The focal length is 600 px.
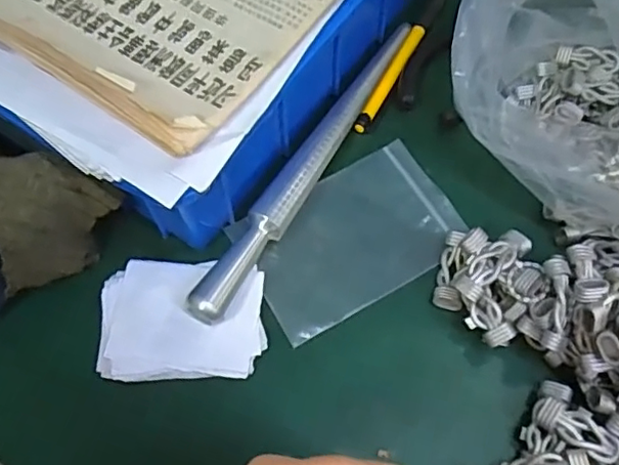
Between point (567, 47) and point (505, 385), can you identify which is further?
point (567, 47)

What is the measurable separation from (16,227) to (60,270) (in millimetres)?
42

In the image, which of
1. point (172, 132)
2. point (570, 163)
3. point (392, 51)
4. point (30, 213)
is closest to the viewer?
point (172, 132)

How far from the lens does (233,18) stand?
11.68 inches

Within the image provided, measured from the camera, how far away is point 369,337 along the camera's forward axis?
1.074 ft

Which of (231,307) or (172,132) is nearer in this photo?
(172,132)

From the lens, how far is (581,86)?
350mm

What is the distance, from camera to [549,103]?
0.357 meters

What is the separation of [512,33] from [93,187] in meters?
0.266

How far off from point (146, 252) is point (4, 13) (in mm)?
141

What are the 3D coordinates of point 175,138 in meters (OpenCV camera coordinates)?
(-0.058, -0.040, 0.260)

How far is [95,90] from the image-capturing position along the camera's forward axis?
270 millimetres

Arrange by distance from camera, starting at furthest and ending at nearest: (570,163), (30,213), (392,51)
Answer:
1. (392,51)
2. (570,163)
3. (30,213)

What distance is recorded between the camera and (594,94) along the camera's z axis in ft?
1.159

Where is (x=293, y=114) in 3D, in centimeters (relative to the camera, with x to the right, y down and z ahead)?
(-0.9, -6.8, 34.5)

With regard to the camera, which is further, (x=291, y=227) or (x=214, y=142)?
(x=291, y=227)

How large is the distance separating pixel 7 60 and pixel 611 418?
0.326 metres

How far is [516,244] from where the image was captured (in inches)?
12.37

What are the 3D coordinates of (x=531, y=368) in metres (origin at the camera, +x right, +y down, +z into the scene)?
(0.116, 0.071, 0.316)

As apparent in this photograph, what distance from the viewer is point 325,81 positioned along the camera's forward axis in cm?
36.3

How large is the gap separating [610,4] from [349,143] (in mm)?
159

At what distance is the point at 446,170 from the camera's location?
371mm

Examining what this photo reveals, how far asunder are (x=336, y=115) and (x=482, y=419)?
189 mm
